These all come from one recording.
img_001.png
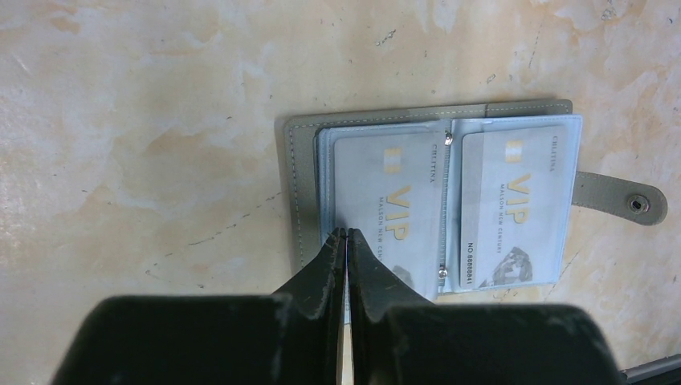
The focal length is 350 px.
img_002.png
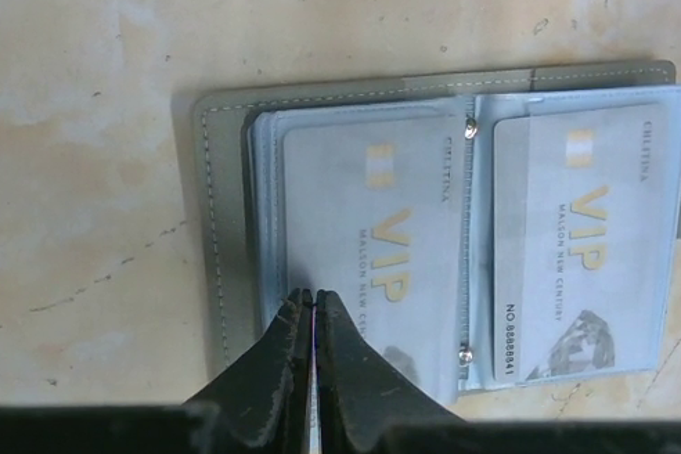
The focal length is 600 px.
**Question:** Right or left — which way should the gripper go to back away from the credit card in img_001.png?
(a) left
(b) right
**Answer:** (a) left

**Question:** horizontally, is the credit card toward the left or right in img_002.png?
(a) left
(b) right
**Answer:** (b) right

